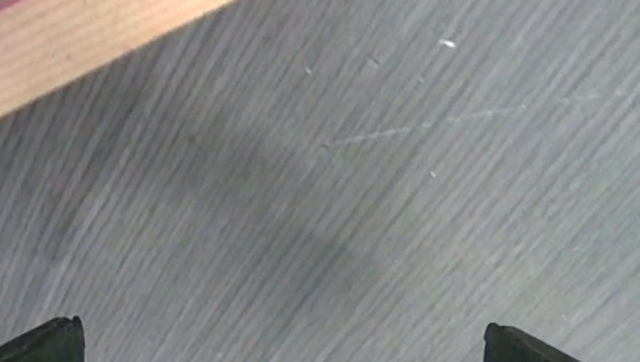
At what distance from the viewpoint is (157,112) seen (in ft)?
0.482

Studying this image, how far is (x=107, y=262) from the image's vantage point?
16.2 centimetres

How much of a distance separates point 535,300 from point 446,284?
3.2 centimetres

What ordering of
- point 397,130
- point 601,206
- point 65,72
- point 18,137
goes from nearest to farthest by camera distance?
point 65,72
point 18,137
point 397,130
point 601,206

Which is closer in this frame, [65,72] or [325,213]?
[65,72]

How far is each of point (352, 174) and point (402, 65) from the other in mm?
29

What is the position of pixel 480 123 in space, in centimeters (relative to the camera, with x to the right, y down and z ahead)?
(3.9, -1.4, 16.8)

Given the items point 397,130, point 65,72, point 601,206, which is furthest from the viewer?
point 601,206

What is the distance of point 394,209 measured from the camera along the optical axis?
0.573 ft

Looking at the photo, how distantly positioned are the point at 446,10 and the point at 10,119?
9.5 cm

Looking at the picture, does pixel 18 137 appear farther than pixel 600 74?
No

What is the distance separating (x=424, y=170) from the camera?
0.171 metres

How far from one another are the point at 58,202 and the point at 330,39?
0.071 m

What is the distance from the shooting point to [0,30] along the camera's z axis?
0.114 meters

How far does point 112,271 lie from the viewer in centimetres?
16.4

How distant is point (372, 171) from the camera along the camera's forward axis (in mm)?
167

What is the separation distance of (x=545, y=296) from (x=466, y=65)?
84 millimetres

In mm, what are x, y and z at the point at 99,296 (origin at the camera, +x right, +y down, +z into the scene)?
(-56, 29, 167)

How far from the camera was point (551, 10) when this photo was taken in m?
0.157

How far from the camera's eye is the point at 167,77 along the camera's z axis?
0.144 meters

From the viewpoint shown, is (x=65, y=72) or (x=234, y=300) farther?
(x=234, y=300)

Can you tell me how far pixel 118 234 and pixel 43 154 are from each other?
1.02 inches

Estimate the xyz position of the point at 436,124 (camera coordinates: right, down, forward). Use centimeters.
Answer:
(2.8, -1.3, 16.5)
